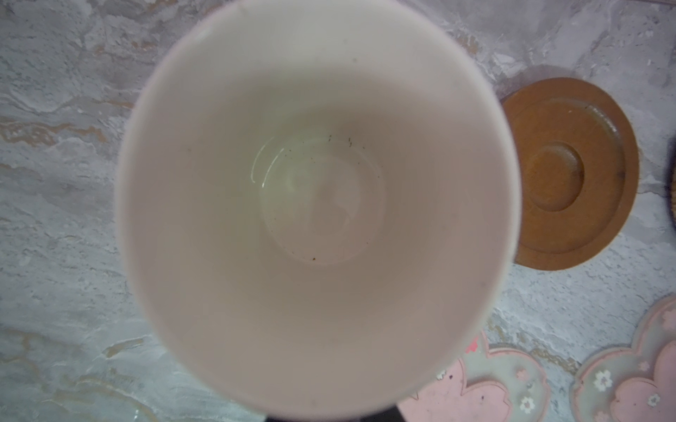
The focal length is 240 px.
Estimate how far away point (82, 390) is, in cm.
14.1
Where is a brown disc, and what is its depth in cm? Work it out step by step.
Location: (571, 128)
Edge pixels: (566, 77), (580, 262)
Span in the image = √((580 − 566)² + (262 − 77)²) = 186 px
Actual span ≈ 10.7 cm
Distance from the camera = focal length × actual span ÷ span in the image = 240 × 10.7 ÷ 186 = 13.8 cm
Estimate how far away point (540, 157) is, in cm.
14.8
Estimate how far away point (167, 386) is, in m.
0.14
